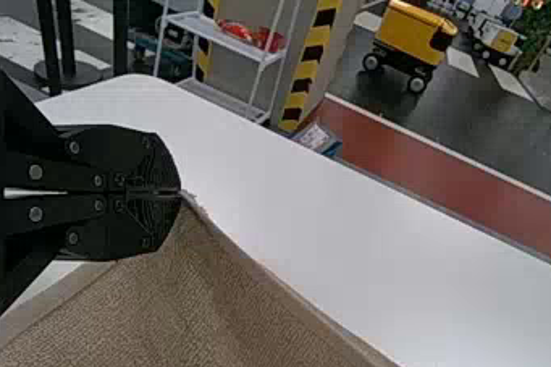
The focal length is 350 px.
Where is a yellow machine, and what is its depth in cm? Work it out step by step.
Position in the image: (414, 36)
Edge pixels: (378, 31), (440, 61)
Apparent span = √((440 − 378)² + (61 − 31)²) = 69 px
Physical span ≈ 70.3 cm
Distance from the camera = focal length × physical span / apparent span = 350 × 70.3 / 69 = 356.6 cm
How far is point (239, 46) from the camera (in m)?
1.678
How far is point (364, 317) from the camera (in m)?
0.275
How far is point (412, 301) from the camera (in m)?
0.304
